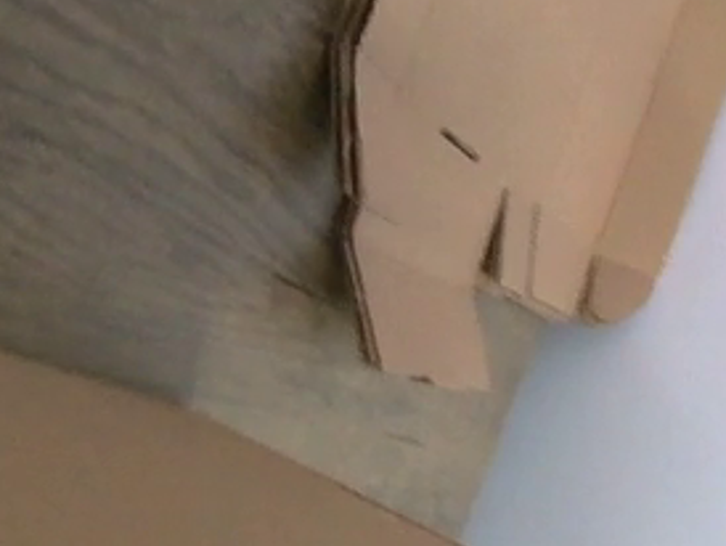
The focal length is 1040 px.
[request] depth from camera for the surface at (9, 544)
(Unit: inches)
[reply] approx. 4.8 inches
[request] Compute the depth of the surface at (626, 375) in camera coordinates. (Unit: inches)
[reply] approx. 33.1 inches
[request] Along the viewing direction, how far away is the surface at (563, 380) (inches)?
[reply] approx. 33.8 inches
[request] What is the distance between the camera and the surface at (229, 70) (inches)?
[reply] approx. 13.7 inches
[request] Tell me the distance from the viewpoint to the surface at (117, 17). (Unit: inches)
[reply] approx. 11.5 inches
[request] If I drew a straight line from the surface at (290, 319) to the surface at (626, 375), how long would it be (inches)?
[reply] approx. 18.7 inches
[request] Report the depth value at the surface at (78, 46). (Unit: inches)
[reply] approx. 11.1 inches
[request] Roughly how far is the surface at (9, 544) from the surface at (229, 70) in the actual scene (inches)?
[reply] approx. 9.8 inches
